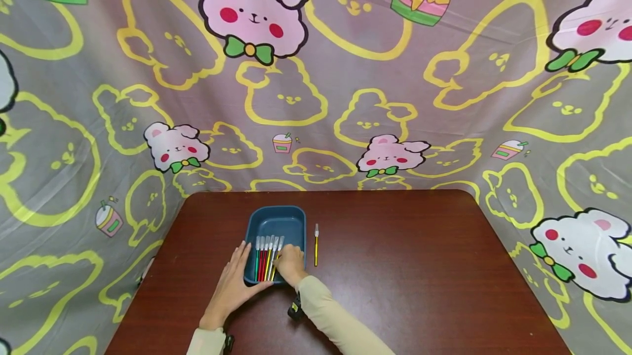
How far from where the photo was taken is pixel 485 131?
1.876 feet

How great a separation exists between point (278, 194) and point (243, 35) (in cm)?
54.0

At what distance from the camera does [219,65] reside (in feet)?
1.57

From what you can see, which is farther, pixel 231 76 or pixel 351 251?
pixel 351 251

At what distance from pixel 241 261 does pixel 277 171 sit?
31.8 centimetres

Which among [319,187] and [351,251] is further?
[319,187]

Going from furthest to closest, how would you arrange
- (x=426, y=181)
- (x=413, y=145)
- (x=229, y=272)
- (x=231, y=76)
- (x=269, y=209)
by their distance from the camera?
(x=426, y=181)
(x=269, y=209)
(x=413, y=145)
(x=229, y=272)
(x=231, y=76)

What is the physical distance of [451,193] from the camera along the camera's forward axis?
826 mm

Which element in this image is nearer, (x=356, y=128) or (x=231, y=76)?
(x=231, y=76)

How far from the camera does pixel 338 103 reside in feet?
1.79

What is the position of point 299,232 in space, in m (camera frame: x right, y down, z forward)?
(-0.051, 0.183, 0.699)

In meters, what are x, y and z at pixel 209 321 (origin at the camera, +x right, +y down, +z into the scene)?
(-0.213, 0.318, 0.465)

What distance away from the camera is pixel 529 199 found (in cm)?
57.0

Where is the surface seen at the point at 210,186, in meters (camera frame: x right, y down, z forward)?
(-0.381, 0.035, 0.836)

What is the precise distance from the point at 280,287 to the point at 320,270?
0.382 feet

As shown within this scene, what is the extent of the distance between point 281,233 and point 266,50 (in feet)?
1.72

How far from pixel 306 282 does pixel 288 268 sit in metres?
0.06

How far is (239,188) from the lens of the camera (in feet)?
2.72

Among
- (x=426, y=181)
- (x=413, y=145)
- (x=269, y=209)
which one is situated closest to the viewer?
(x=413, y=145)

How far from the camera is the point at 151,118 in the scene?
1.976 feet

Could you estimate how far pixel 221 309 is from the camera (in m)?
0.48

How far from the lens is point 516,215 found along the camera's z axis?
600 mm

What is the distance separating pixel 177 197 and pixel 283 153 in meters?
0.40
